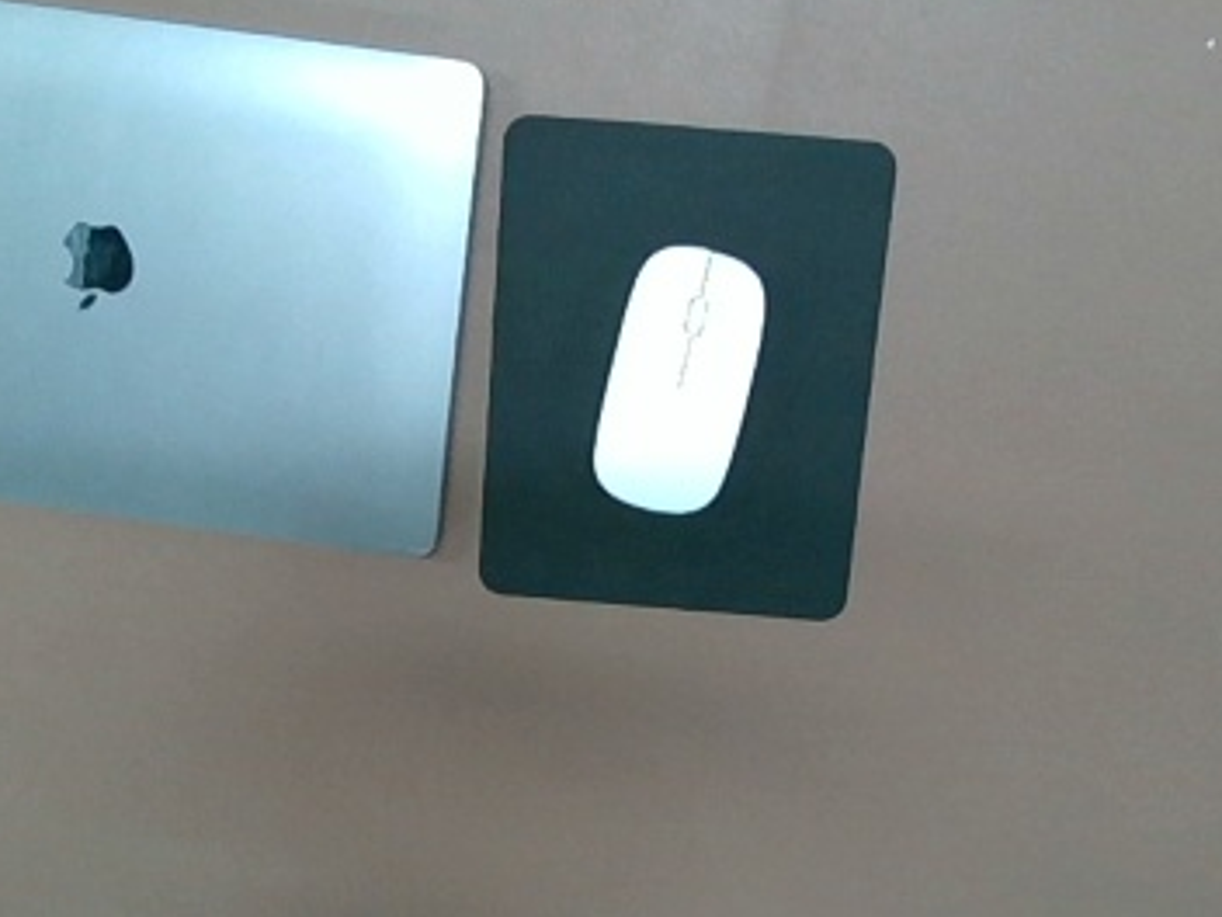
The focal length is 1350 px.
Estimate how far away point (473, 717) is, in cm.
61.2
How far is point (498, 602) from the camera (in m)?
0.60
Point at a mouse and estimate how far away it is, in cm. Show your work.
Position in the image: (689, 338)
Endpoints: (648, 508), (712, 251)
Span in pixels = √((712 - 648)² + (508 - 251)²) = 265 px
Actual span ≈ 11.3 cm
Distance from the camera = focal length · actual span / span in pixels = 1350 · 11.3 / 265 = 57.6 cm
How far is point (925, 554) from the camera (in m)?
0.59
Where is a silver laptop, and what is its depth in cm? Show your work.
Position in the image: (88, 262)
Endpoints: (64, 506), (129, 17)
Span in pixels = √((129 - 64)² + (506 - 17)²) = 493 px
Actual span ≈ 21.0 cm
Distance from the camera = focal length · actual span / span in pixels = 1350 · 21.0 / 493 = 57.5 cm
